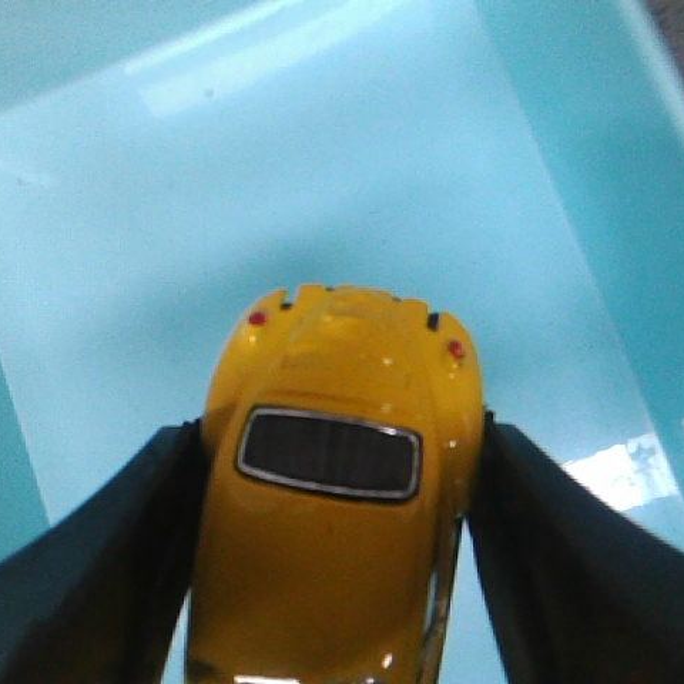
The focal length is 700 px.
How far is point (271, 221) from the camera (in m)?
0.268
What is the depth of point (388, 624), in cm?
9.6
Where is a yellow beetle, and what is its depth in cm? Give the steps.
Position in the image: (342, 428)
Edge pixels: (210, 480), (467, 499)
Size in pixels = sqrt((467 - 210)**2 + (499 - 480)**2) = 258 px
True size ~ 4.0 cm
Distance from the camera = focal length * true size / size in pixels = 700 * 4.0 / 258 = 10.9 cm
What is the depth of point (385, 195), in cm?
26.2
